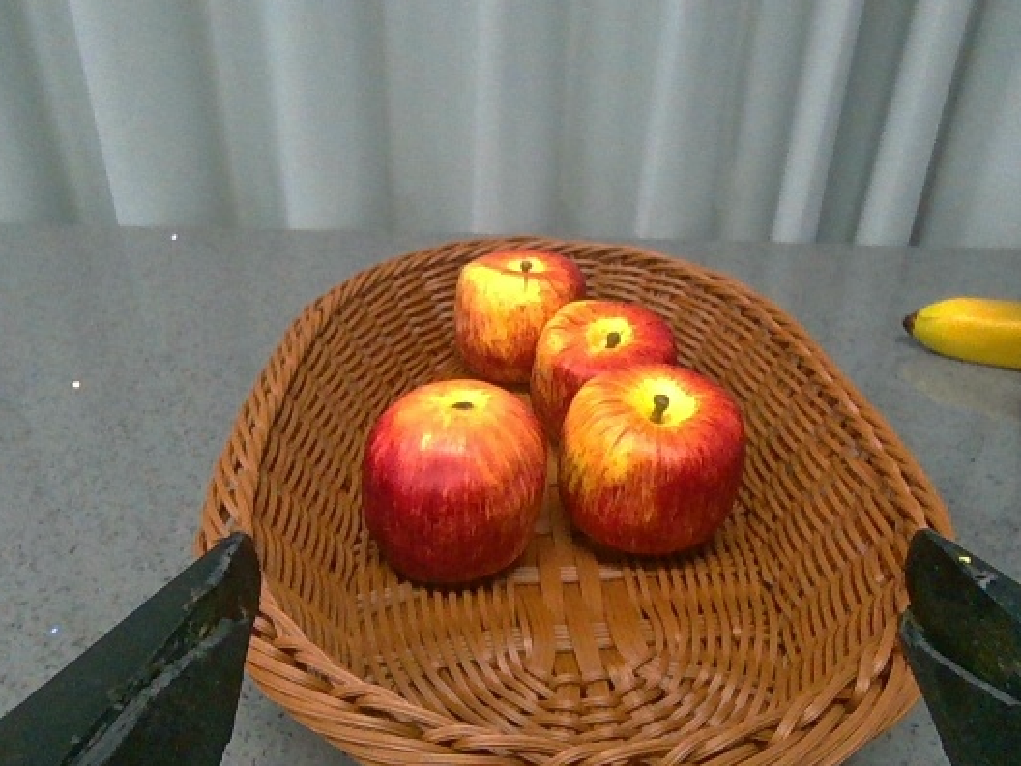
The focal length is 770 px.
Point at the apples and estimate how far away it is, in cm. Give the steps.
Pixel: (650, 457)
Edge pixels: (653, 364), (653, 556)
Apparent size = 556 - 364 = 192 px
Physical size ≈ 7.2 cm
Depth = focal length × physical size / apparent size = 770 × 7.2 / 192 = 28.9 cm
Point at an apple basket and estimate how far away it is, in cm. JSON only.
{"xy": [577, 761], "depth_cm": 16.5}
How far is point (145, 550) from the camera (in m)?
0.316
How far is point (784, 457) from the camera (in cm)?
31.9
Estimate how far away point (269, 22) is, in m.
0.588
